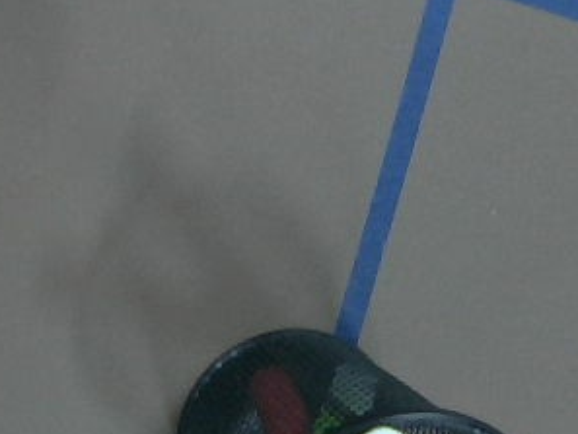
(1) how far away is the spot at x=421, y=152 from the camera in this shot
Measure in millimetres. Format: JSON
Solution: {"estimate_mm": 314}
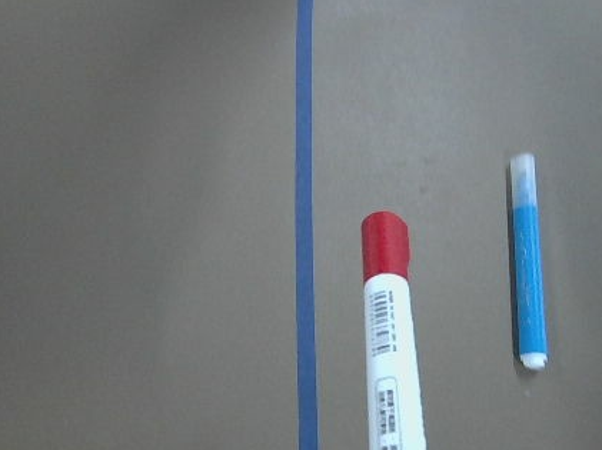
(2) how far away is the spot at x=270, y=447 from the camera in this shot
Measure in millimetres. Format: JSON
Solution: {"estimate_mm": 332}
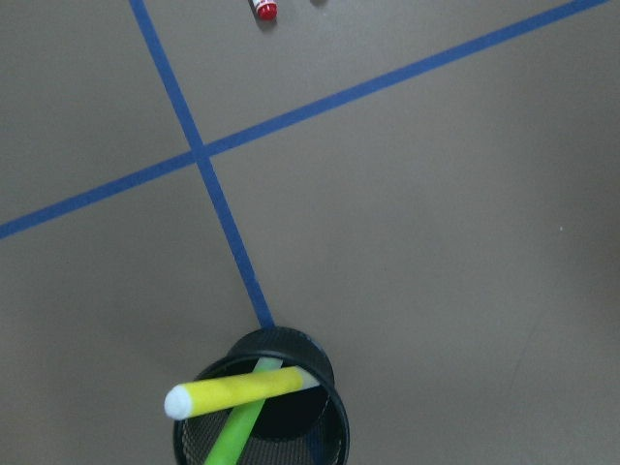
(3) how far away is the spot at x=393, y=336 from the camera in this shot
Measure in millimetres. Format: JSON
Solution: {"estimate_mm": 322}
